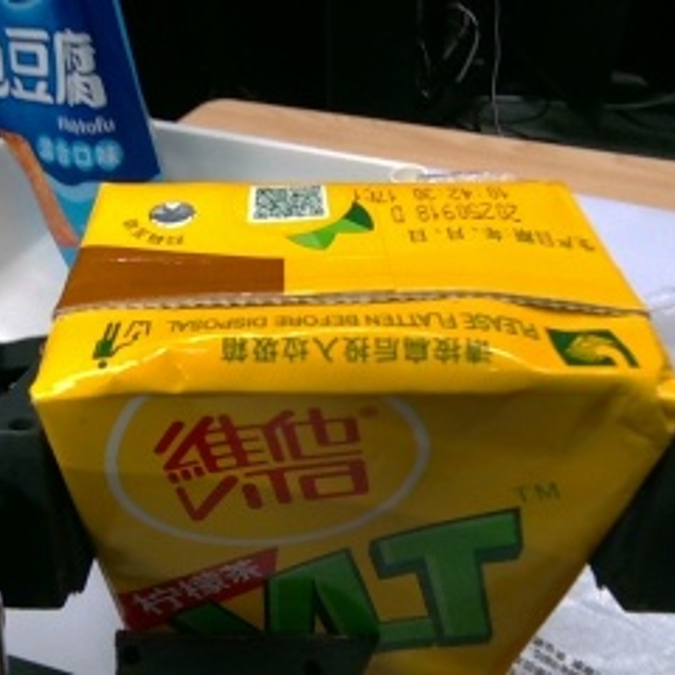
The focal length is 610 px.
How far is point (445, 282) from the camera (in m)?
0.07
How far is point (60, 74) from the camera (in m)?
0.31
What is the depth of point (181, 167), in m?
0.40
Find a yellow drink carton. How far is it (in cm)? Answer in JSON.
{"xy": [355, 389], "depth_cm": 6.0}
